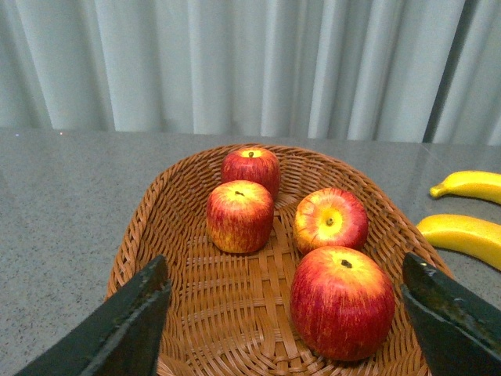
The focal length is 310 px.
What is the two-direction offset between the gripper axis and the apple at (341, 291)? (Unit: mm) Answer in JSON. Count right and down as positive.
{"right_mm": 47, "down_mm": 78}
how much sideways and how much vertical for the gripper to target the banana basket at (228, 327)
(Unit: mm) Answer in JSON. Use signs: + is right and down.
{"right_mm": -25, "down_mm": 138}
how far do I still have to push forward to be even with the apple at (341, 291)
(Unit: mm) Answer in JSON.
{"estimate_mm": 57}
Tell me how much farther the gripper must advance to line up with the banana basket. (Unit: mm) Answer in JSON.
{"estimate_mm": 77}
